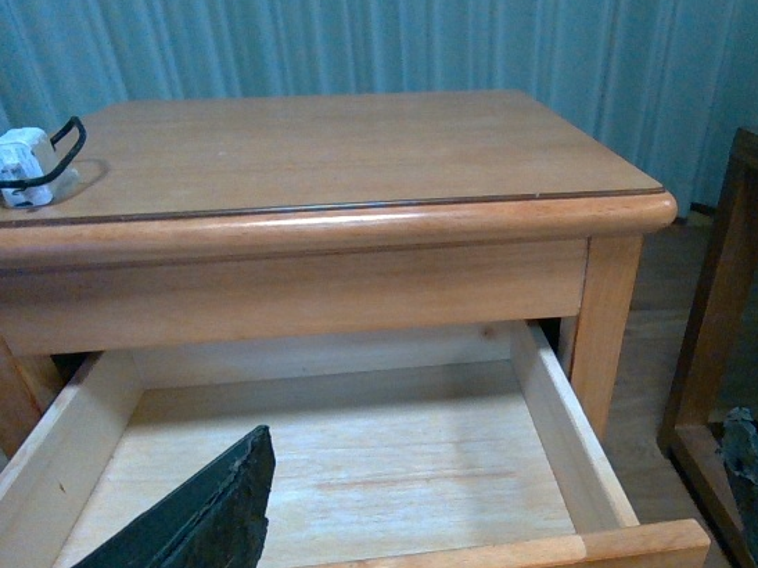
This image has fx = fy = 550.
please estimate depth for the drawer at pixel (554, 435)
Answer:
38.7 cm
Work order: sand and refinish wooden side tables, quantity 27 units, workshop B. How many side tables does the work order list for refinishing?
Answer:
27 units
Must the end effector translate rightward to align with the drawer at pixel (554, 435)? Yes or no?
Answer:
yes
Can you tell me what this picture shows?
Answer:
It shows a brown wooden table with an empty drawer pulled out, a small white object with a black cord on top, and a teal curtain behind.
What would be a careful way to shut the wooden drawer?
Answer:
Push its front panel gently and evenly so that it slides straight in without jamming.
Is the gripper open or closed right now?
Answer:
The gripper is open, with its two dark fingers spread well apart.
